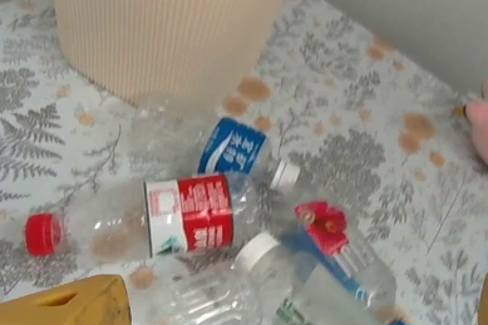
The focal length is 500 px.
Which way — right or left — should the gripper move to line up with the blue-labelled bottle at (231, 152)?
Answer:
Left.
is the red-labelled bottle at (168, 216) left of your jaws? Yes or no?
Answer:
Yes.
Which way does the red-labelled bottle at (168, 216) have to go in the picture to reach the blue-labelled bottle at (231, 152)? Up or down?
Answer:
Up.
